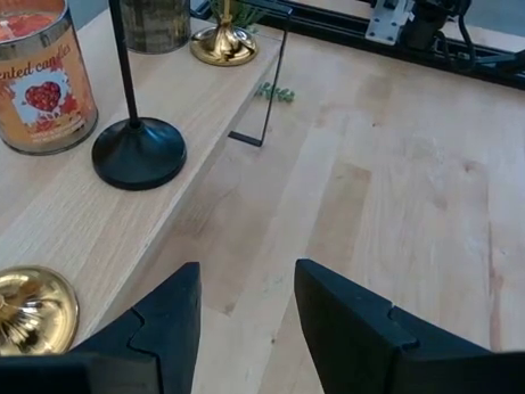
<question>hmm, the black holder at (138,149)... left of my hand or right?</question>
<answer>Left.</answer>
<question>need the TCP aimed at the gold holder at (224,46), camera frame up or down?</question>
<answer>Up.</answer>
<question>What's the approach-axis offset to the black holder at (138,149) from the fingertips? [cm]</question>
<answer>15.4 cm.</answer>
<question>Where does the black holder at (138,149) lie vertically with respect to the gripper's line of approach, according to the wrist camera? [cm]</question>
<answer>Up 0.8 cm.</answer>
